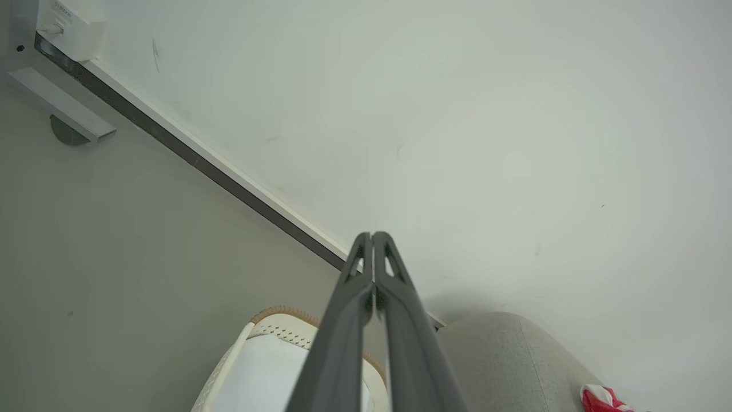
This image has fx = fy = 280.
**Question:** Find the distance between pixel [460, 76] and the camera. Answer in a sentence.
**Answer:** It's about 47.8 cm away.

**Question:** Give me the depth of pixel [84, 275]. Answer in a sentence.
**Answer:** Its depth is about 39.9 cm.

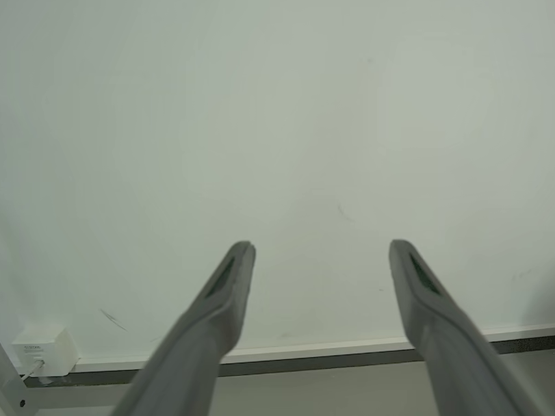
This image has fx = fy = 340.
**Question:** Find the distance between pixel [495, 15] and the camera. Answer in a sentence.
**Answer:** It's about 45.2 cm away.

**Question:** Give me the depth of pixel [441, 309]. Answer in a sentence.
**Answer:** Its depth is about 7.2 cm.

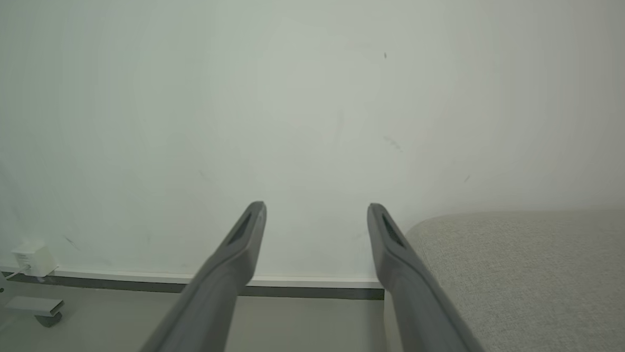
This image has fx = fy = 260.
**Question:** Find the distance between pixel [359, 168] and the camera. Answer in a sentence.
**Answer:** It's about 55.0 cm away.

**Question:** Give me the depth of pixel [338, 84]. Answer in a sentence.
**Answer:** Its depth is about 49.6 cm.

